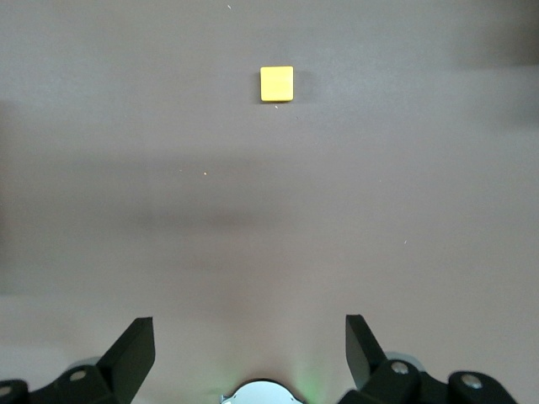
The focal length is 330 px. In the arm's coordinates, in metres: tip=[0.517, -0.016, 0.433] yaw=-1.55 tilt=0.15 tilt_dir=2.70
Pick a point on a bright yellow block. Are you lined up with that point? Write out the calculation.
Bright yellow block: at (275, 77)
Where the gripper would land: (279, 175)
Gap right in the picture ≈ -0.003 m
Gap up in the picture ≈ 0.162 m
Picture right, in the arm's axes = (cos(yaw), sin(yaw)) = (cos(-1.55), sin(-1.55)) = (0.021, -1.000)
Picture up, in the arm's axes = (-sin(yaw), cos(yaw)) = (1.000, 0.021)
Move = gap right · picture right + gap up · picture up = -0.003 · (0.021, -1.000) + 0.162 · (1.000, 0.021) = (0.162, 0.006) m
New position = tip + move = (0.517, -0.016) + (0.162, 0.006) = (0.679, -0.010) m
Distance to move = √(0.162² + 0.006²) = 0.162 m
Lined up (within 0.02 m)? 0.162 ≥ 0.02, so no
